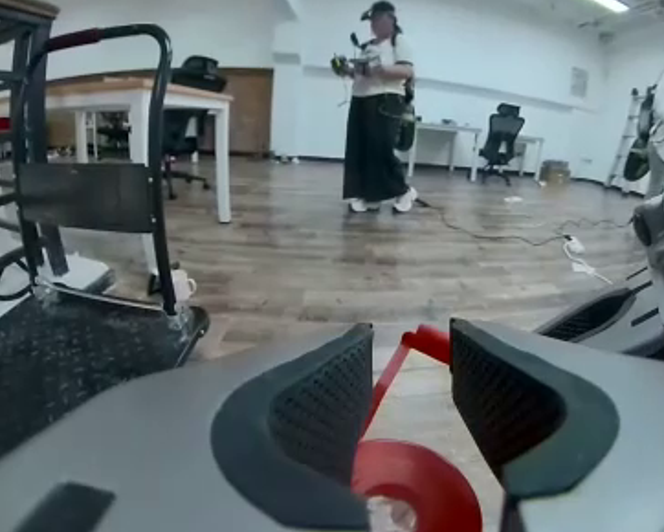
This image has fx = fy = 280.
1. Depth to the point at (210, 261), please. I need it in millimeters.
~1320 mm
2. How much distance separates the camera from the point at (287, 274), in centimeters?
~124.4 cm
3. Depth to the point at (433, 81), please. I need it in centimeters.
~346.1 cm
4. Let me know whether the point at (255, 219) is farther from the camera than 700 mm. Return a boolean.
True
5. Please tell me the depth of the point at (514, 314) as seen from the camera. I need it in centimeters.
~93.5 cm
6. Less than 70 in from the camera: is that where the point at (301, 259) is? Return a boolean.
True
